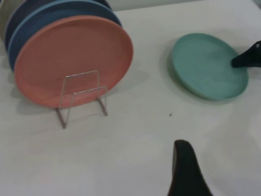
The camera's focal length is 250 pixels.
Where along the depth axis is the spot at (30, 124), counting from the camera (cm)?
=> The depth is 45.2 cm.
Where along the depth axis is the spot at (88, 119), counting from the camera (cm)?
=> The depth is 48.3 cm.
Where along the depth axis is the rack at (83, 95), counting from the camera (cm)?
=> The depth is 49.1 cm.
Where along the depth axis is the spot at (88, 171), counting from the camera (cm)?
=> The depth is 42.9 cm.
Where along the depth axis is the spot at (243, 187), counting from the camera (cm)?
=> The depth is 47.5 cm.
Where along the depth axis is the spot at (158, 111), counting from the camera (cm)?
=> The depth is 52.7 cm.
